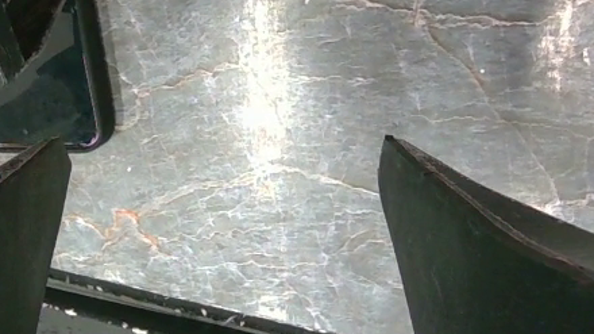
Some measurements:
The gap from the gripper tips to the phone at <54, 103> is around 0.137 m.
